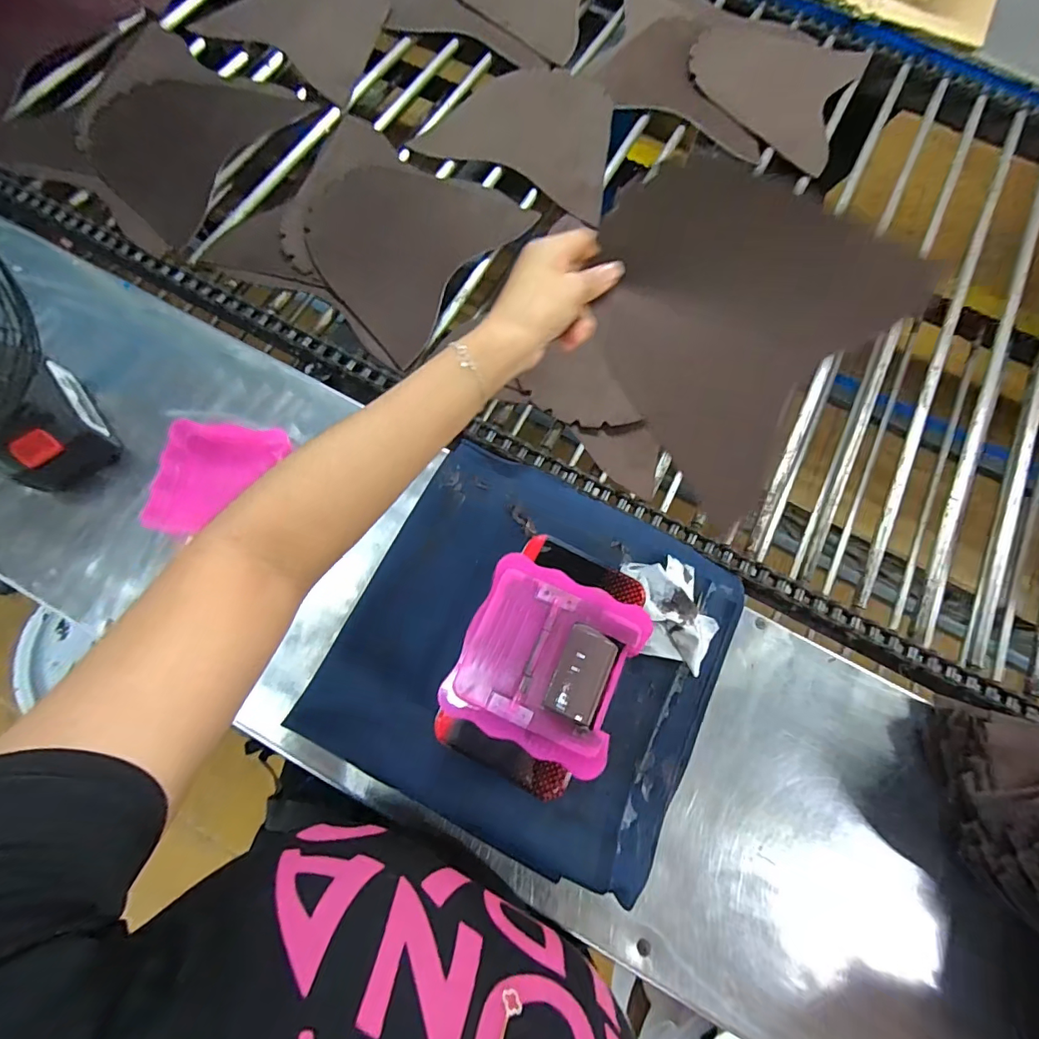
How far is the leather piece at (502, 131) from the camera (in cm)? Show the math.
Opposite edges: (412, 139), (600, 218)
Physical size ≈ 26.3 cm
Size in the image = √((600 - 412)² + (218 - 139)²) = 204 px
Focal length ≈ 490 px
Distance = focal length · physical size / size in the image = 490 · 26.3 / 204 = 63.2 cm
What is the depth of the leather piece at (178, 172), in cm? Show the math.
Opposite edges: (295, 95), (161, 240)
Physical size ≈ 24.1 cm
Size in the image = √((295 - 161)² + (240 - 95)²) = 197 px
Distance = focal length · physical size / size in the image = 490 · 24.1 / 197 = 59.9 cm
